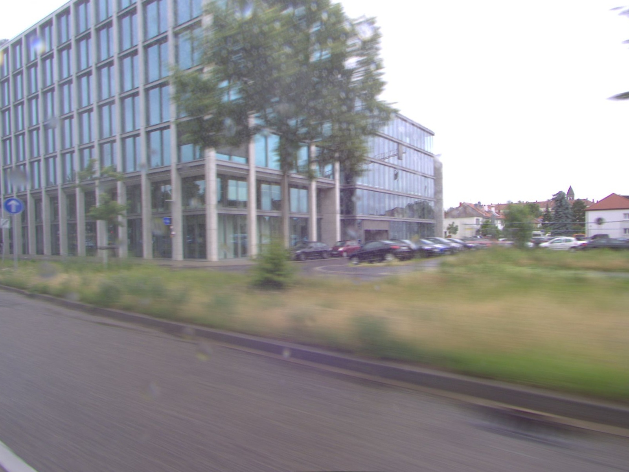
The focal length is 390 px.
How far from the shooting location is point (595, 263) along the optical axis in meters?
14.3

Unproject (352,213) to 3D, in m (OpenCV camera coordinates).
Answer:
(4.93, -2.82, 49.43)

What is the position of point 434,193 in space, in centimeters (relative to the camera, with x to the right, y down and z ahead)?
(2059, -694, 6496)

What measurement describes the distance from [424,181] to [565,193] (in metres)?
36.9

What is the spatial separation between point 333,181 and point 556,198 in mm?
58687

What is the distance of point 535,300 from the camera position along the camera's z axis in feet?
24.9

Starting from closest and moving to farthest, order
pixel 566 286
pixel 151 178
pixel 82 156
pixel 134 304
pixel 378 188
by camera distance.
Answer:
1. pixel 134 304
2. pixel 566 286
3. pixel 151 178
4. pixel 82 156
5. pixel 378 188

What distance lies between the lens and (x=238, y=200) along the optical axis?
3382 centimetres

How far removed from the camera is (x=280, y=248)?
1071 centimetres

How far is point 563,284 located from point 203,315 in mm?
8658

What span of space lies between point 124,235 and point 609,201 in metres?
81.0

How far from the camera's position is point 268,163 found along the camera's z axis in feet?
112

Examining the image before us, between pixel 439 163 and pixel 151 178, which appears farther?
pixel 439 163

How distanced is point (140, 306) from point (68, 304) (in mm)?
2902

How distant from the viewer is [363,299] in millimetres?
8720

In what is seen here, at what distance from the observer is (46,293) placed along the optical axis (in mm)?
11245

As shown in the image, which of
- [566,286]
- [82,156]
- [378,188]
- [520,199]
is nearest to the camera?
[566,286]

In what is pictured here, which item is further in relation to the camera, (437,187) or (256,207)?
(437,187)

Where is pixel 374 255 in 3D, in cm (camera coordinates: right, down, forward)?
(350, 108, 2247)

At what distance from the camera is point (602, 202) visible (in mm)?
70707

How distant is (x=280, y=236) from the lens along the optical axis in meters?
10.9

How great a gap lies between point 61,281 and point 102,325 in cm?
437

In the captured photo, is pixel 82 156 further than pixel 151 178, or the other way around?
pixel 82 156
